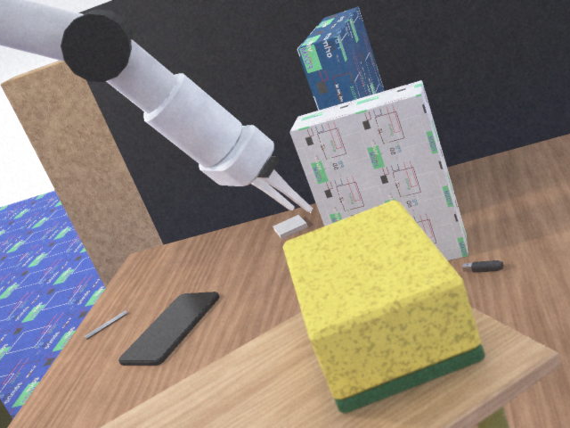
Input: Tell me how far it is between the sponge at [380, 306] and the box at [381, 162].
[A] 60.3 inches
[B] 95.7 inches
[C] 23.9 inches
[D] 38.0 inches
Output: C
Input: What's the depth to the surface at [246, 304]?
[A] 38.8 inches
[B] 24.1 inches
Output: A
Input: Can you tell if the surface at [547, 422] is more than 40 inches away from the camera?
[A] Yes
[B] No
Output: B
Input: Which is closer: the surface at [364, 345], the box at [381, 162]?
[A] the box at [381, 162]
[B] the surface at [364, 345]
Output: B
